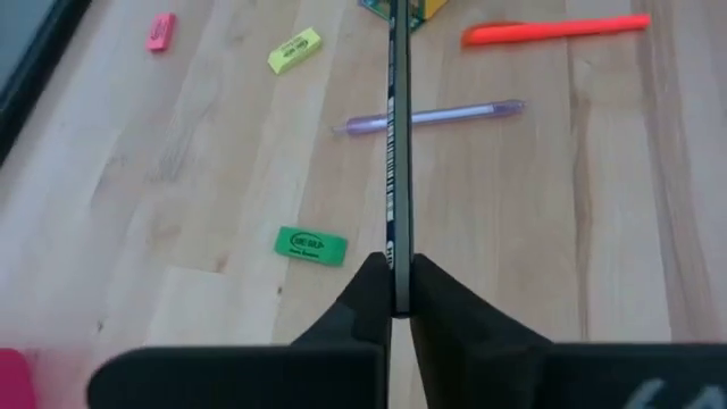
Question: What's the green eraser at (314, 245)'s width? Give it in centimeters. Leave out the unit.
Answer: 2.0

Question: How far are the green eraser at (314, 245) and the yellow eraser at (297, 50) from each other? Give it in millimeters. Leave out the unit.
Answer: 178

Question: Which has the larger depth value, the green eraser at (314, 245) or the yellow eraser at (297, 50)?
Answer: yellow eraser

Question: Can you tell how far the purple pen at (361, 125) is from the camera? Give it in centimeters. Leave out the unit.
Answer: 28.1

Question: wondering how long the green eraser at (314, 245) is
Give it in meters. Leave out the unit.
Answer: 0.049

